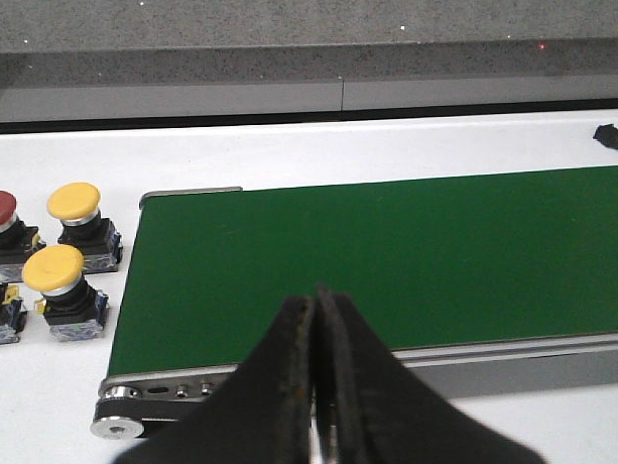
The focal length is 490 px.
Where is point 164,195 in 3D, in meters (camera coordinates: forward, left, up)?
(0.387, 0.113, 0.029)

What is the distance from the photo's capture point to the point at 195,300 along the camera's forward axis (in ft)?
1.06

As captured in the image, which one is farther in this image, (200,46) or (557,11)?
(557,11)

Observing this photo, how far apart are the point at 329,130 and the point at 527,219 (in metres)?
0.26

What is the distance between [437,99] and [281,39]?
19.3 cm

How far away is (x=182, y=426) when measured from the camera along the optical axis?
67 mm

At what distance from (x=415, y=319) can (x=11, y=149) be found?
1.549 ft

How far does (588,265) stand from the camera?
0.34 metres

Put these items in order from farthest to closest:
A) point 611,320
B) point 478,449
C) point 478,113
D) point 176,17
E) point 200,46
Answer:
point 478,113, point 176,17, point 200,46, point 611,320, point 478,449

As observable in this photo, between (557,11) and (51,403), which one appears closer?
(51,403)

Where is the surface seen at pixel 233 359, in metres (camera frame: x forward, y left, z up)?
(0.293, 0.044, -0.074)

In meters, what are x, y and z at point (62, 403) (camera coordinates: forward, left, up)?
(0.346, 0.168, -0.117)

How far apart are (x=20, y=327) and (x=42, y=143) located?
0.24 m

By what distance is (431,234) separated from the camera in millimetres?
359

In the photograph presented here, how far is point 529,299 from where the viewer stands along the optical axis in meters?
0.32

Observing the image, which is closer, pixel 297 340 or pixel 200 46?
pixel 297 340

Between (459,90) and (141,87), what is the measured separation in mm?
353

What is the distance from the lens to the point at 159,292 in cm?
32.7

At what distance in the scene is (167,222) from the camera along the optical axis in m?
0.37

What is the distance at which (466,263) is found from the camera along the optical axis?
341mm

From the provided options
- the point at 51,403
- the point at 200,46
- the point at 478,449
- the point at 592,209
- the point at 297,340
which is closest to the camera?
the point at 478,449

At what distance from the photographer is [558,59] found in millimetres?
532

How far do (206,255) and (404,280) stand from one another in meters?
0.14
